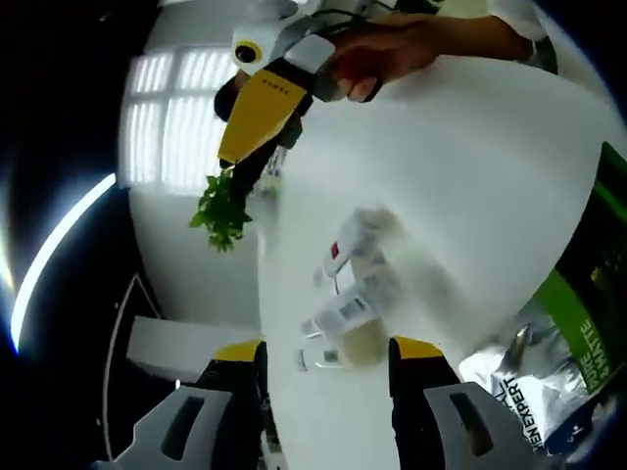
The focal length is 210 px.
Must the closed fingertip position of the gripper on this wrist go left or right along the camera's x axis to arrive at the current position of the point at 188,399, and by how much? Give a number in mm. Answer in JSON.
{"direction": "left", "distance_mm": 45}

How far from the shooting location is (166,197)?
1.906 metres

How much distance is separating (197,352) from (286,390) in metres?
2.413

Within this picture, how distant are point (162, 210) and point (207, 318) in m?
2.239

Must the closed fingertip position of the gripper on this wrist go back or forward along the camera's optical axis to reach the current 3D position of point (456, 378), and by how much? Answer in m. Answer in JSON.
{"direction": "back", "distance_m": 0.065}

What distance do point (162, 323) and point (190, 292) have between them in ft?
2.597

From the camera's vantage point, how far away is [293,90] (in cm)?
7.6

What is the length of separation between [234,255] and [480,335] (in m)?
2.852

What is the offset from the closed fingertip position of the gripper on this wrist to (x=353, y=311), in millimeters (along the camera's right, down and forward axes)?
(23, -5, 16)

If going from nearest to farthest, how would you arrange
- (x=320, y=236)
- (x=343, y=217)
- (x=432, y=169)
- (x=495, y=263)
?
(x=495, y=263)
(x=432, y=169)
(x=343, y=217)
(x=320, y=236)

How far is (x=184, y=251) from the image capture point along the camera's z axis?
2391 millimetres

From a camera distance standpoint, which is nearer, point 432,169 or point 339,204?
point 432,169

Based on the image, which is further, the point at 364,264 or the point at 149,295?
the point at 149,295

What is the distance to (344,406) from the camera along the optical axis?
0.215 meters

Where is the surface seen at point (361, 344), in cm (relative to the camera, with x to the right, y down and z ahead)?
(3.4, 8.6, 16.9)

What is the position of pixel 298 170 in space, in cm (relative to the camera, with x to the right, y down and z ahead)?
(-7.0, -20.8, 53.3)

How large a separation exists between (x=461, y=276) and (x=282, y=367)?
0.580 metres

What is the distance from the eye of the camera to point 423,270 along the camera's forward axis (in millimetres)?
143

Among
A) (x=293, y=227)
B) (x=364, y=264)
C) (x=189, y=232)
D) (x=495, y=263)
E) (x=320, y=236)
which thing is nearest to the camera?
(x=495, y=263)

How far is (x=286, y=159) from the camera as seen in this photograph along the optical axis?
2.410ft

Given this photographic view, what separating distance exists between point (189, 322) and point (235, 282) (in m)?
1.687

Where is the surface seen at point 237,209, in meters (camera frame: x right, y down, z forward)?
(-0.330, -0.148, 0.736)

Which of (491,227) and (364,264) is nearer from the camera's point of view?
(491,227)

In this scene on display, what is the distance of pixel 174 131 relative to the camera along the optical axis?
153.1 centimetres

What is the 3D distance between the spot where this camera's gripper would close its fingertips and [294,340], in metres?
0.358

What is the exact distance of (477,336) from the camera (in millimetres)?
92

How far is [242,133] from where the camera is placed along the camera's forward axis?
7.3 centimetres
